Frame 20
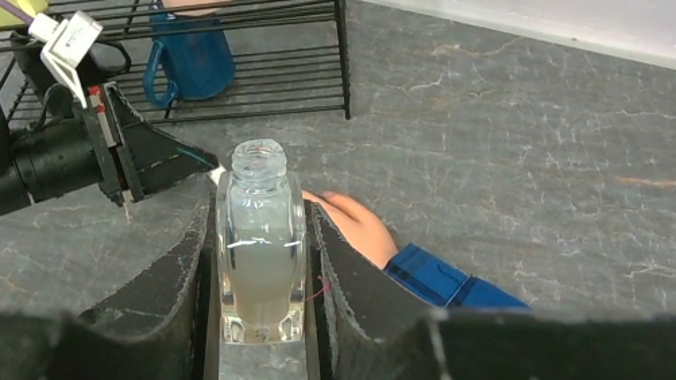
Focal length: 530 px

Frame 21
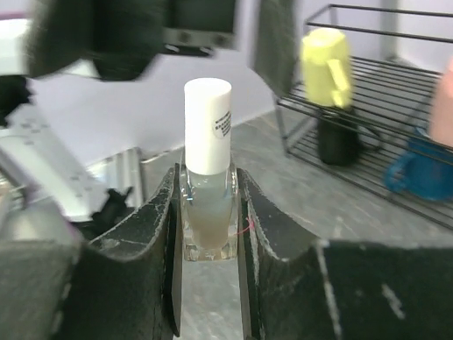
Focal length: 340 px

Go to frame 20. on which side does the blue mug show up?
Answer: left
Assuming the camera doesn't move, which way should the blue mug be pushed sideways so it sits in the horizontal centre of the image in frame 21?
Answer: left
